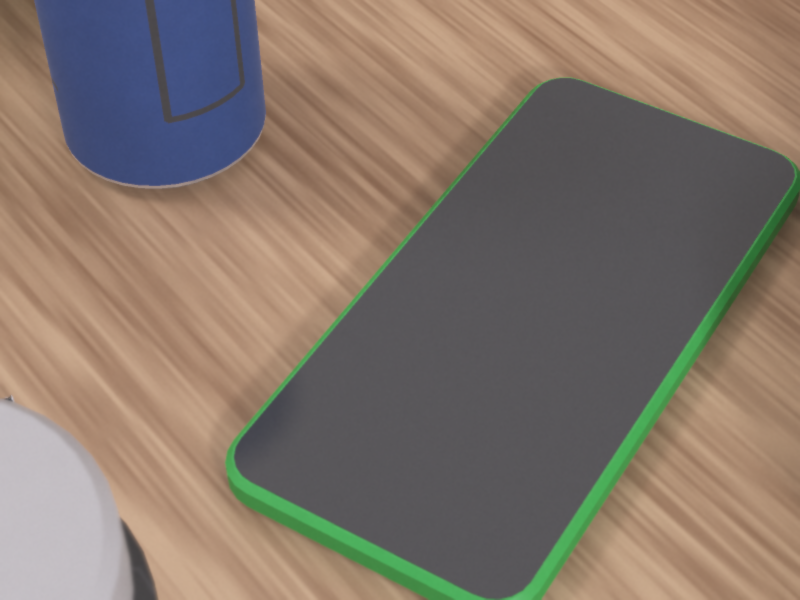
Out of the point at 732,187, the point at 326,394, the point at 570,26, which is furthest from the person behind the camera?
the point at 570,26

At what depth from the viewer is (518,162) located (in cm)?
42.2

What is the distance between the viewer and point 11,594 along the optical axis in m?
0.21

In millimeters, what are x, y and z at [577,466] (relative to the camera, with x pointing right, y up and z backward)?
(38, -35, -358)

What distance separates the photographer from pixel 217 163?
42.5cm

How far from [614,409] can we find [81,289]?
5.22 inches

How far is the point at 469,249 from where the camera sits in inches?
15.83

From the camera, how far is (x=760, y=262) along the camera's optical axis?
40.9cm

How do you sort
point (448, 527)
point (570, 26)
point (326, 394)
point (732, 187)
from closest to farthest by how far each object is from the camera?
point (448, 527) → point (326, 394) → point (732, 187) → point (570, 26)

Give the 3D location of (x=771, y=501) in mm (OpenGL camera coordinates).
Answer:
(80, -43, -361)

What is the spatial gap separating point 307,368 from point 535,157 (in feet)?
0.29

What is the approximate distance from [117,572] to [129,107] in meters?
0.21

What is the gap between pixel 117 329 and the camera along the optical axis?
398mm

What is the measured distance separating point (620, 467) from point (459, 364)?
44 millimetres

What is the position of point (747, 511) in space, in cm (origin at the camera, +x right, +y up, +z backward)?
(7.4, -4.5, -35.9)

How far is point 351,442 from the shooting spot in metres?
0.36

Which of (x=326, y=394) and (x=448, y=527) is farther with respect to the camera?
(x=326, y=394)

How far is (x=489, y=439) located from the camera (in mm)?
363

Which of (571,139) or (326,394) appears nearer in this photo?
(326,394)

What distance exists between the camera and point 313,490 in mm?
355

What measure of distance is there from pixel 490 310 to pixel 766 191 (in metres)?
0.08

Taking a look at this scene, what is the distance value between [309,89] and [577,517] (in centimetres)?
16.0

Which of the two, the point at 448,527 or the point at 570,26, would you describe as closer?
the point at 448,527
